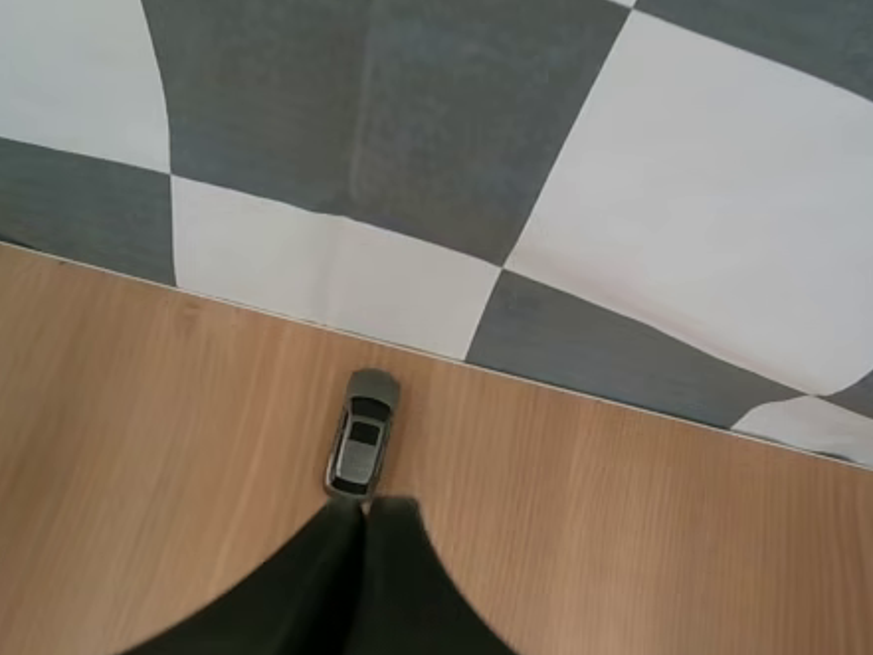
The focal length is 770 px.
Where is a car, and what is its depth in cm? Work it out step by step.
Position in the image: (371, 402)
Endpoints: (339, 427), (387, 439)
Span in the image = sqrt((387 - 339)^2 + (439 - 427)^2) = 49 px
Physical span ≈ 2.4 cm
Distance = focal length * physical span / span in the image = 770 * 2.4 / 49 = 37.7 cm
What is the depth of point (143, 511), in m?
0.36
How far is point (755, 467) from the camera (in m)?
0.43
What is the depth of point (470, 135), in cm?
28.4
